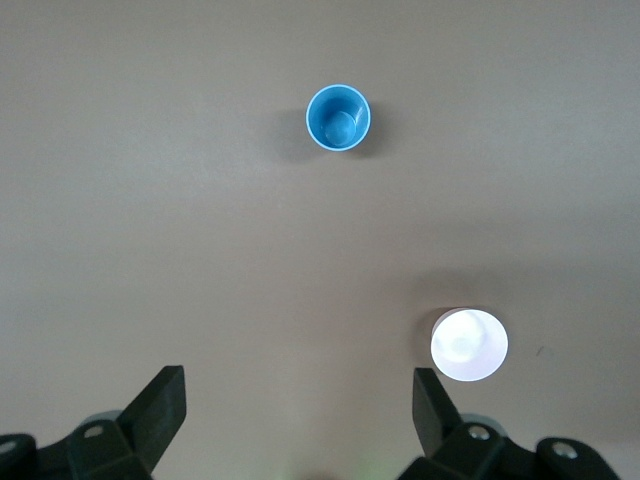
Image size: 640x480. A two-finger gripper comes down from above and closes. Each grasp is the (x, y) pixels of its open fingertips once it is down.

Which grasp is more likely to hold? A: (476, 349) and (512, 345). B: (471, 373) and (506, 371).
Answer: A

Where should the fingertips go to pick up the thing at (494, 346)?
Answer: [[481, 330], [501, 315]]

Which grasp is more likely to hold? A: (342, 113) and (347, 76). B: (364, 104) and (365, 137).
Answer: A

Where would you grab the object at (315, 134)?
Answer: [[322, 152], [323, 85]]

